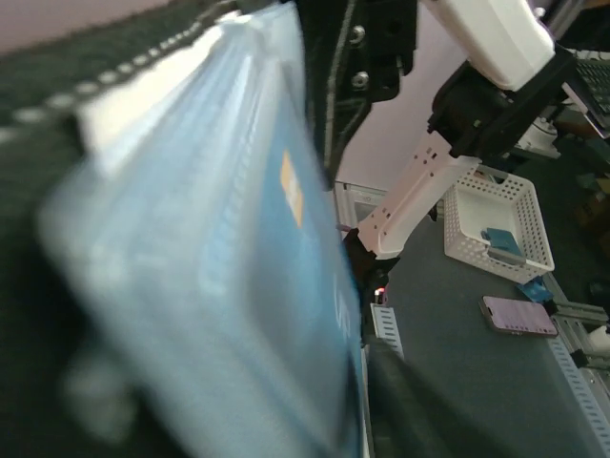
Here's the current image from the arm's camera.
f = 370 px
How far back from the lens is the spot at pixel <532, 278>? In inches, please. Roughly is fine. 31 inches
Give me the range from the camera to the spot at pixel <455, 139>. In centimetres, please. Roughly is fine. 43 centimetres
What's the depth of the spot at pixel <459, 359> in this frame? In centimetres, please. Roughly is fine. 65 centimetres
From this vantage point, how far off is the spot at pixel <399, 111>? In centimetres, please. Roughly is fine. 77 centimetres
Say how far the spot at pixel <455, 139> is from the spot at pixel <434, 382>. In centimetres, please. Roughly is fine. 40 centimetres
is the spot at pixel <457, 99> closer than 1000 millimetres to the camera Yes
